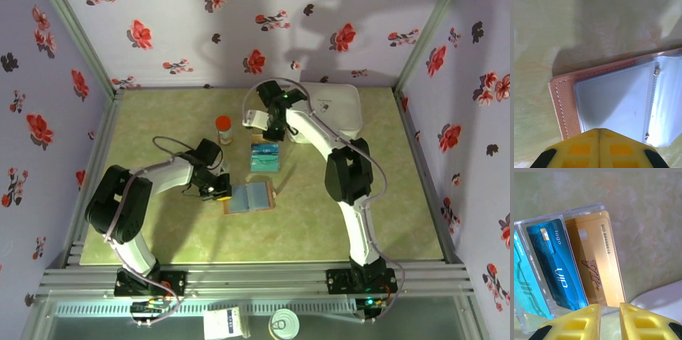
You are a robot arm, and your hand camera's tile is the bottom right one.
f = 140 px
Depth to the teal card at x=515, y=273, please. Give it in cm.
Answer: Depth: 14.2 cm.
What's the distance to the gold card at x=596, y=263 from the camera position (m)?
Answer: 0.126 m, roughly.
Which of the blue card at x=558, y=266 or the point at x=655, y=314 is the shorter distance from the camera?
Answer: The point at x=655, y=314, I think.
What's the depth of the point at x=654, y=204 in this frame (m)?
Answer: 0.182 m.
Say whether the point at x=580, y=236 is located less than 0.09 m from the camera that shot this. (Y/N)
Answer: N
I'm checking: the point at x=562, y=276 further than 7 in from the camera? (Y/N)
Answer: N
